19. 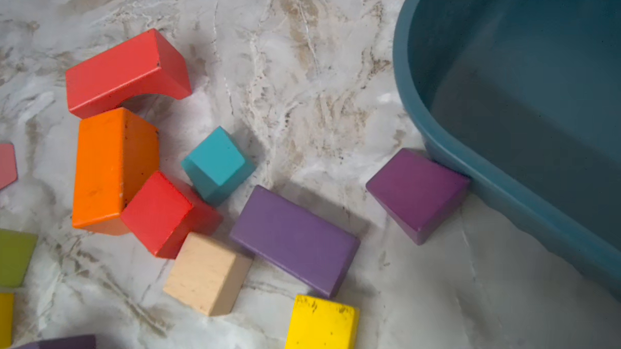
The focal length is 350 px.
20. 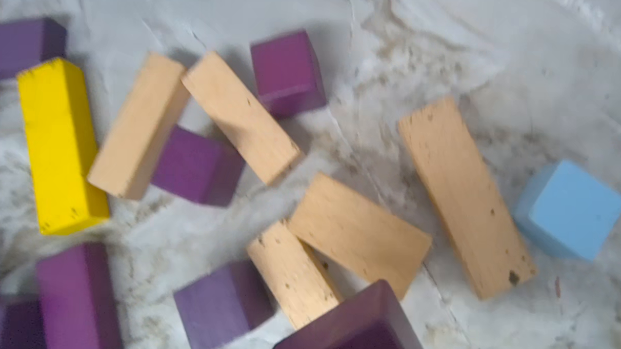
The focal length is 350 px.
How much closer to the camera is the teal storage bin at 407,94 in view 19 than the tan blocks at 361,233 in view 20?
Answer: 3.1 cm
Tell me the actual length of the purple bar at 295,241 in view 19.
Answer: 6.1 cm
